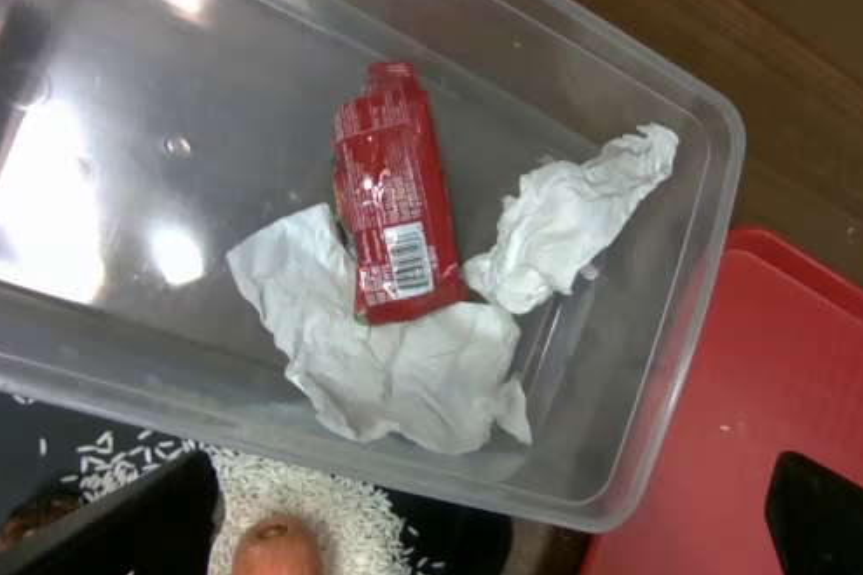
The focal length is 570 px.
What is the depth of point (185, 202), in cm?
25.3
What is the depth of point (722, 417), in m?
0.36
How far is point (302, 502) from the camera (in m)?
0.27
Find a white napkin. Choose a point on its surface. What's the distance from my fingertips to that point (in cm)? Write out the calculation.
Where the fingertips would meet: at (491, 481), depth ~ 9.5 cm
White napkin: at (405, 377), depth ~ 26.1 cm
Ahead = object depth - fingertip depth = 26.1 - 9.5 = 16.6 cm
Right of the fingertips ~ -4.2 cm
Down from the fingertips ~ 1.1 cm
Straight-line distance = sqrt(ahead**2 + right**2 + down**2) = sqrt(16.6**2 + (-4.2)**2 + 1.1**2) = 17.2 cm
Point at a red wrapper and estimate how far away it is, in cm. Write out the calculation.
Pixel: (389, 189)
Edge pixels: (337, 203), (443, 181)
Apparent size = sqrt((443 - 337)**2 + (203 - 181)**2) = 108 px
True size ~ 4.8 cm
Depth = focal length * true size / apparent size = 570 * 4.8 / 108 = 25.3 cm
